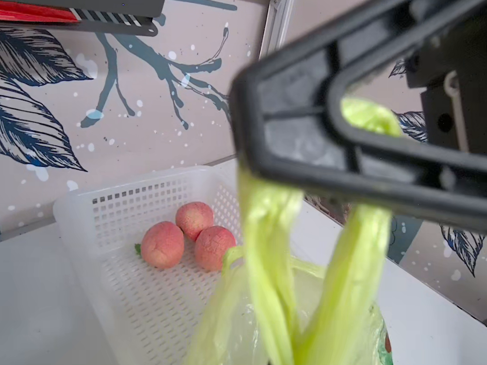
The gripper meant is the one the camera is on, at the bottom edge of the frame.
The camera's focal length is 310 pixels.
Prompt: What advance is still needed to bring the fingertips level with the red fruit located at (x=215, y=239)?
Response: 13.3 inches.

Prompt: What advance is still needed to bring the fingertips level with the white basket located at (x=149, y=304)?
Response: 10.1 inches.

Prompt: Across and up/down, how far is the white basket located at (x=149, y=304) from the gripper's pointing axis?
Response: Left: 7.9 inches, then down: 10.3 inches.

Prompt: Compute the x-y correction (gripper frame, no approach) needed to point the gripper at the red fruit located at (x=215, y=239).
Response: Left: 4.6 inches, then down: 8.5 inches.

